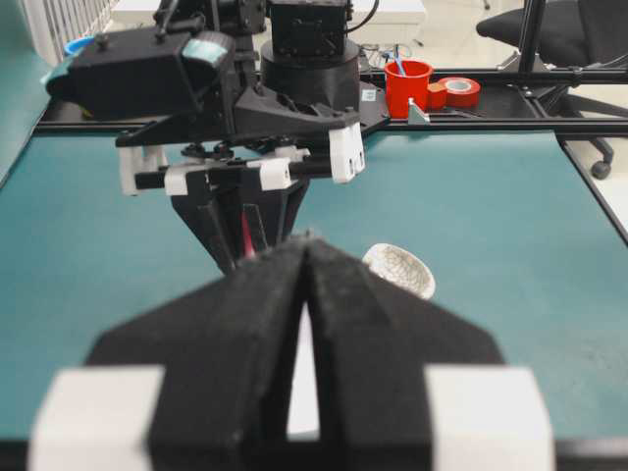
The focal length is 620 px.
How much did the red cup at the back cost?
I can't tell from the photo.
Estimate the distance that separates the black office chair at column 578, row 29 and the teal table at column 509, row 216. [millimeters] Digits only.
1322
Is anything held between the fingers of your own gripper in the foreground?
No, nothing that I can see.
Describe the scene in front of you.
I see a teal tabletop with a black robot arm reaching over it from the back left, and a small round whitish object with a cracked-looking pattern on the surface. My own dark gripper is blurred in the foreground. Behind the table are a red cup, a roll of red tape and part of a black office chair.
